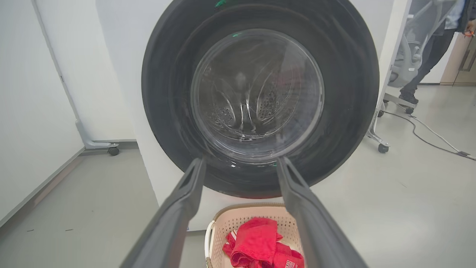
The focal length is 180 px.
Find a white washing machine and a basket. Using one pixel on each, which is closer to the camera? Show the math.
White washing machine: pixel (235, 79), depth ≈ 43.6 cm
Basket: pixel (237, 214), depth ≈ 54.9 cm
Compare the depths: 43.6 < 54.9
Answer: white washing machine
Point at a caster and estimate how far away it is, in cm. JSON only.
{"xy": [382, 148], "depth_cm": 105.9}
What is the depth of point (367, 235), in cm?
59.6
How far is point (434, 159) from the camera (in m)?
0.973
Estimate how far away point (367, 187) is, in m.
0.807
